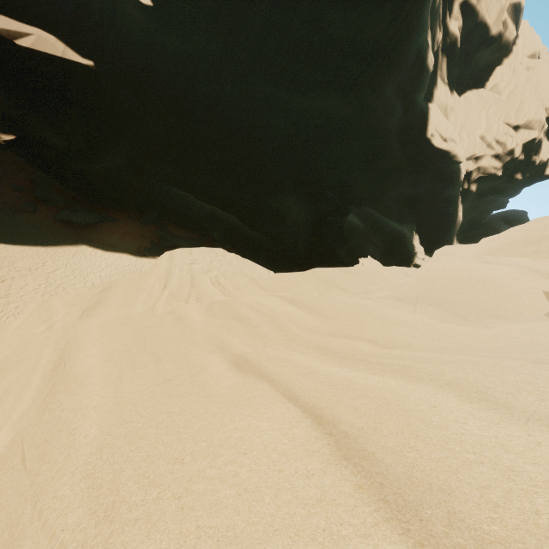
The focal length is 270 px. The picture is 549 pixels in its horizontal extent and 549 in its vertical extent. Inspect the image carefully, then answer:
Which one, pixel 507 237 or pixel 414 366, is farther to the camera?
pixel 507 237

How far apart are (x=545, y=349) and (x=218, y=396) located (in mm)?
2523

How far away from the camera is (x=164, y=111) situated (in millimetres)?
23875

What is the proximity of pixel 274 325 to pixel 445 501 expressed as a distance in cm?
342

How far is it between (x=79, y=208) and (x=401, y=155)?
3772 centimetres

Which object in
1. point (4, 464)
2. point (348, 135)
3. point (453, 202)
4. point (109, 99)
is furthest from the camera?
point (453, 202)

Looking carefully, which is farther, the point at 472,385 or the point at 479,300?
the point at 479,300

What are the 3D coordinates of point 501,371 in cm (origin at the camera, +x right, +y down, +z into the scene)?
(150, 64, 182)

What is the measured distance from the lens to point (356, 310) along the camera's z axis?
15.0ft

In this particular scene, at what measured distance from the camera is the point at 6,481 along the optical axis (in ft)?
10.7

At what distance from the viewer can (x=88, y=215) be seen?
26375 mm

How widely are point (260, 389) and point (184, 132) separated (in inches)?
1094

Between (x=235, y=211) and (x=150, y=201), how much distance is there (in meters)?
8.87

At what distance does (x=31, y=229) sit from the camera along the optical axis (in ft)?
76.7

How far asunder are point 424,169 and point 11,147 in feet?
151

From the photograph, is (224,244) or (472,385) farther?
(224,244)

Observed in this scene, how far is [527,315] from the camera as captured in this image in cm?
358

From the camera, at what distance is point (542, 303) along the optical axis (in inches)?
146

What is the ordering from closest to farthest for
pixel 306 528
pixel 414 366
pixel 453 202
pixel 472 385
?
pixel 306 528 < pixel 472 385 < pixel 414 366 < pixel 453 202

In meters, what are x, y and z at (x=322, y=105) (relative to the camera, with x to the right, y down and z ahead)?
(4.95, -17.63, 28.56)

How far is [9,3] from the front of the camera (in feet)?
59.3

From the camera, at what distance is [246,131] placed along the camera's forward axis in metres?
26.5

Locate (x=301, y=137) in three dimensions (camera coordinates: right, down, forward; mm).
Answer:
(2965, -15015, 30125)
